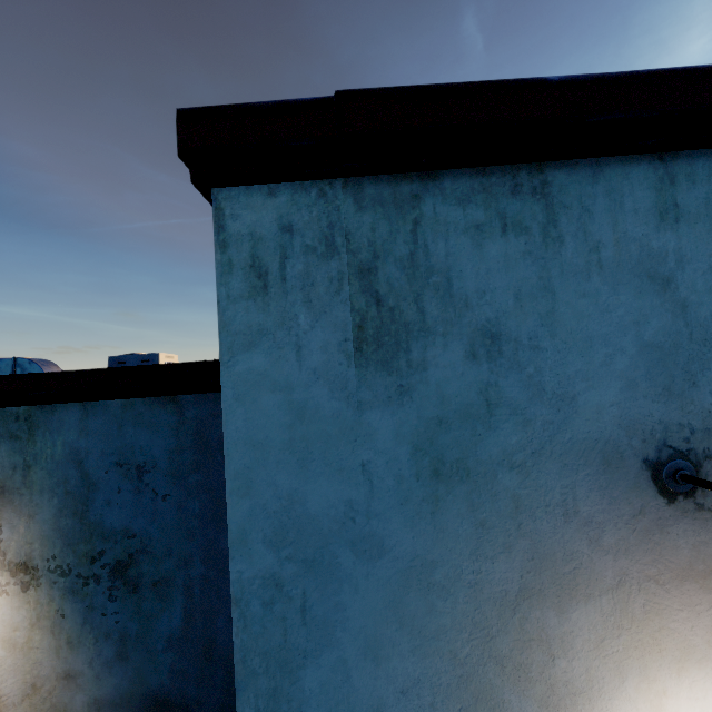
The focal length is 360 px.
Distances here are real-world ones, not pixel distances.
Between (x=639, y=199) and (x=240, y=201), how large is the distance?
4.94ft

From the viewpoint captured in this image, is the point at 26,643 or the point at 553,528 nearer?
the point at 553,528

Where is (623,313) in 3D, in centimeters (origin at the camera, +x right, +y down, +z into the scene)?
(99, -16, 131)

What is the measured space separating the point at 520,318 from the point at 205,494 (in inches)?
107

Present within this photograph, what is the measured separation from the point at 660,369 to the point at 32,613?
448 cm

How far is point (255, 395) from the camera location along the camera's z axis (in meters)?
1.32

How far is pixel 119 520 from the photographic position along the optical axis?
2.88 m

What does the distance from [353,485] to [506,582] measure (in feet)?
2.09

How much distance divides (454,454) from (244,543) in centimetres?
83

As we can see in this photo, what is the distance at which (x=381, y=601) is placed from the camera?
1266mm

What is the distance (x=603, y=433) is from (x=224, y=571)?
2.87 metres

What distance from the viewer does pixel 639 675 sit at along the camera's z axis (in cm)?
123

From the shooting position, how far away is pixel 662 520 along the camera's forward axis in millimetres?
1265

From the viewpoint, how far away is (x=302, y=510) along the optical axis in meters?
1.29

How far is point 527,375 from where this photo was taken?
4.28 feet

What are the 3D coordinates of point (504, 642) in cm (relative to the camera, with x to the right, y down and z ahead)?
(52, 101, 125)

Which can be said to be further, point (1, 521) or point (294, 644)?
point (1, 521)

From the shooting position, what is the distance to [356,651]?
1.26m

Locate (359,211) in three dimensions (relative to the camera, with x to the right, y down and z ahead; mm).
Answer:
(15, -548, 1354)

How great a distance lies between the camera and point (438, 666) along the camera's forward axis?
4.09ft

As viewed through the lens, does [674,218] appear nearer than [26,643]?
Yes
